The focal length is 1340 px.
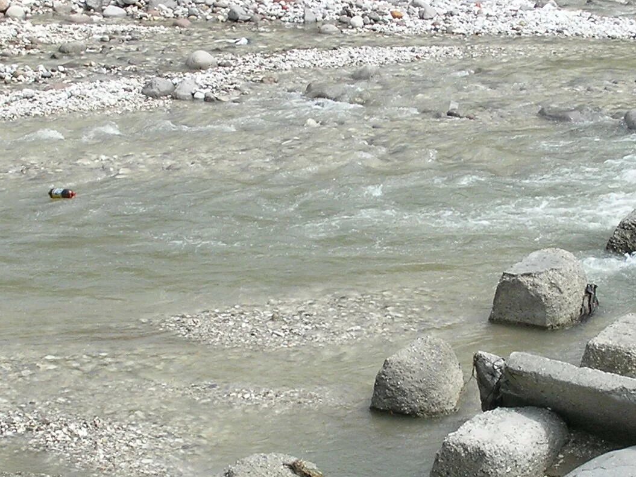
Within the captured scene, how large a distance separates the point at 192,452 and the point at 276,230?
367 cm

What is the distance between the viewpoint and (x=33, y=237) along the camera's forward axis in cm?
1082

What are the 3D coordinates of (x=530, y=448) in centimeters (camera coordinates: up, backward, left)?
(-109, -695, -110)

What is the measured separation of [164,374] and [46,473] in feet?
4.47

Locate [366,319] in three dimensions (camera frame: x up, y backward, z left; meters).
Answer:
(-0.55, -9.15, -0.33)

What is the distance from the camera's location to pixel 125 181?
39.9 ft

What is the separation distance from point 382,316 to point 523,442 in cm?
240

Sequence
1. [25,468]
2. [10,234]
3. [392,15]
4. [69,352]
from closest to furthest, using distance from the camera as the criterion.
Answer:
[25,468], [69,352], [10,234], [392,15]

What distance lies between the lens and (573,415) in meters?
7.29

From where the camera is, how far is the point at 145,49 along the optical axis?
1700cm

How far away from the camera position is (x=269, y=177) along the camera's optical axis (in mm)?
12200

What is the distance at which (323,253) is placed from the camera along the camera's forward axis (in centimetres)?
1036

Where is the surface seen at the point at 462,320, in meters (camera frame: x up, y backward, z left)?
(-0.56, -9.11, -0.99)

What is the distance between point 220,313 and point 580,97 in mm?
6706

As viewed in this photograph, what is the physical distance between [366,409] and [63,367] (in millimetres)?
2004

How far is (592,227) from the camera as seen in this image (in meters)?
10.8

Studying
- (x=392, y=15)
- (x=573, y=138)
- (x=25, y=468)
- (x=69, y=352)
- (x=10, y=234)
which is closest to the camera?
(x=25, y=468)

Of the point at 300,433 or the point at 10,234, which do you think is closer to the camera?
the point at 300,433

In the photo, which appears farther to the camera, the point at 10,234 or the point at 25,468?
the point at 10,234

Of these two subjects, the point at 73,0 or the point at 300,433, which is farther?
the point at 73,0

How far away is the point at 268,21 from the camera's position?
60.6ft

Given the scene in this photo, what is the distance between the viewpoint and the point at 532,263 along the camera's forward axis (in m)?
9.04

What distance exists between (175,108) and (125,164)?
198cm
